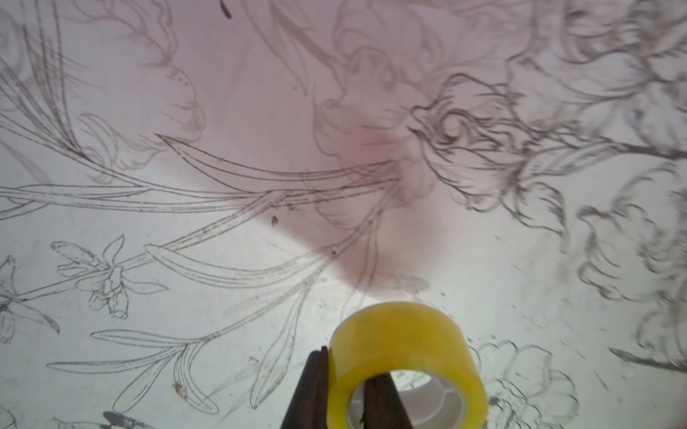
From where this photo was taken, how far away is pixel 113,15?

9.3 centimetres from the camera.

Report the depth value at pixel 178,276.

It's about 12.4 centimetres away.

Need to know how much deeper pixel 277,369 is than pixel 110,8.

Pixel 277,369 is farther by 5.0 centimetres.

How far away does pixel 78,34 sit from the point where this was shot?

Roughly 9.4 centimetres.

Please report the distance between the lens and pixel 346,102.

Its depth is about 10.3 centimetres.

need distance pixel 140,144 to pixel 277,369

The distance is about 11.1 centimetres.

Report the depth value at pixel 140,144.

Approximately 10.6 centimetres.

